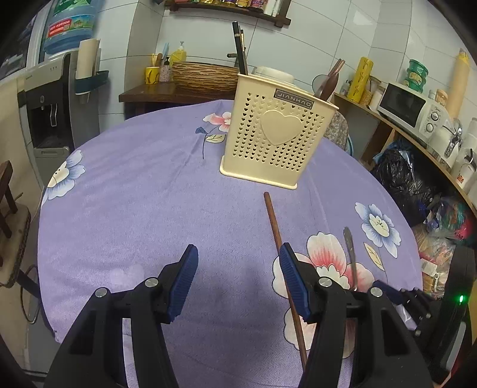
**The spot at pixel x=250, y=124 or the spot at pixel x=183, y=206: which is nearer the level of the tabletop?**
The spot at pixel x=183, y=206

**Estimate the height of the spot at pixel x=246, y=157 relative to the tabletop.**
About 35mm

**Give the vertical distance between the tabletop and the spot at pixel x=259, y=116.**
About 102mm

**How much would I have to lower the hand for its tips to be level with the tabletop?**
About 54mm

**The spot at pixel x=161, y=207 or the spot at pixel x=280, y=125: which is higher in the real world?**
The spot at pixel x=280, y=125

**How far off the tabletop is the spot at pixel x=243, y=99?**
About 119mm

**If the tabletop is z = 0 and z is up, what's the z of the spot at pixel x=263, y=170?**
About 20mm

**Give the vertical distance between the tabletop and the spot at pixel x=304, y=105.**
About 136mm

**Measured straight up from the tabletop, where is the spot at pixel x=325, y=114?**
About 134mm

